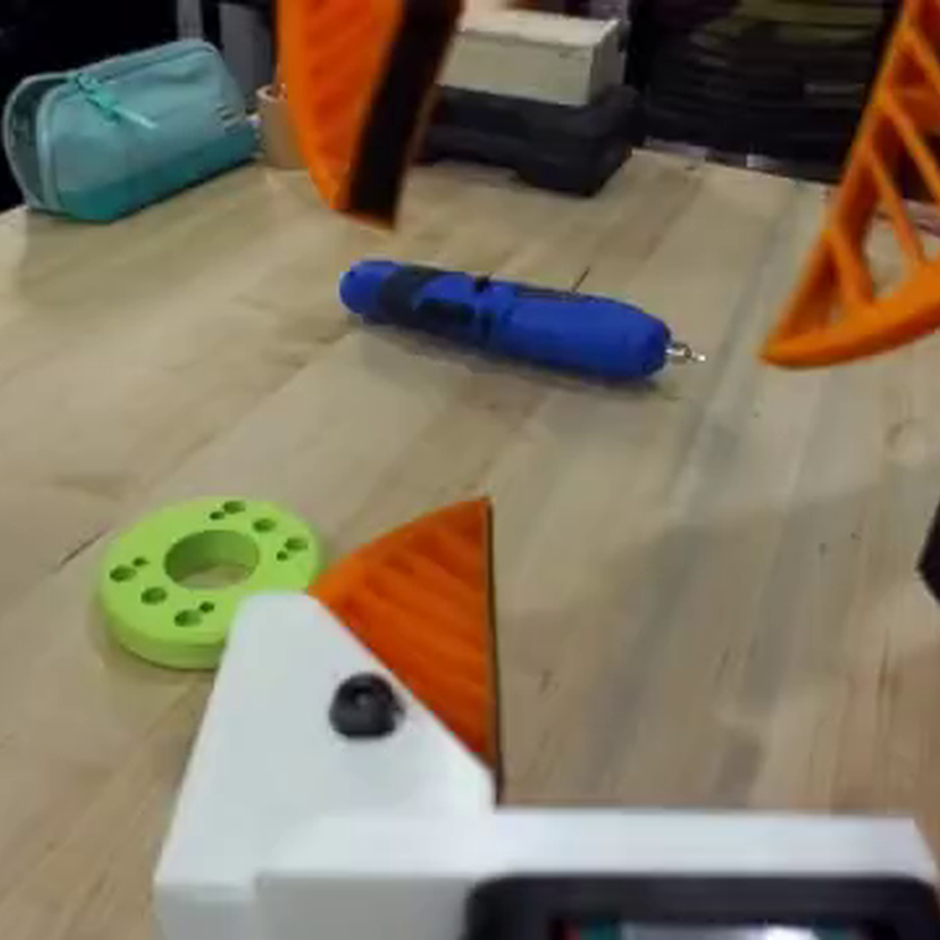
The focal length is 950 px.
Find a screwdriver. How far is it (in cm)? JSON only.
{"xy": [510, 312], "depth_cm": 56.8}
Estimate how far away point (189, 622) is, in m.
0.37
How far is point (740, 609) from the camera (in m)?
0.42
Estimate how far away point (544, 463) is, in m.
0.50
